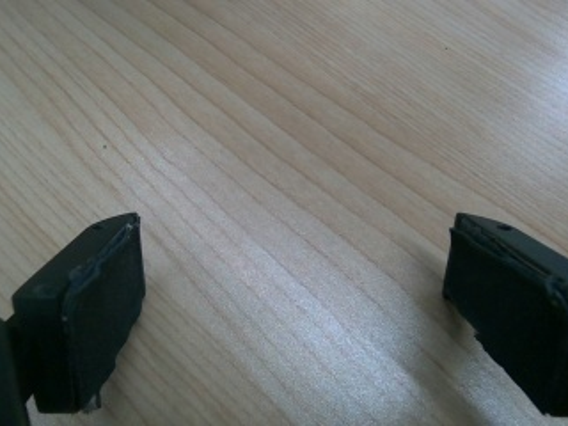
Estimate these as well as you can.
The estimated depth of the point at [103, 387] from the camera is 3.5 in.
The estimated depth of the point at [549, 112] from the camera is 5.4 in.
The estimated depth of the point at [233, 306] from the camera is 4.0 in.
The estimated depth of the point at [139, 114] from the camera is 5.1 in.
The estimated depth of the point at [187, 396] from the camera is 3.5 in.
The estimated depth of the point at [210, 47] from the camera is 5.8 in.
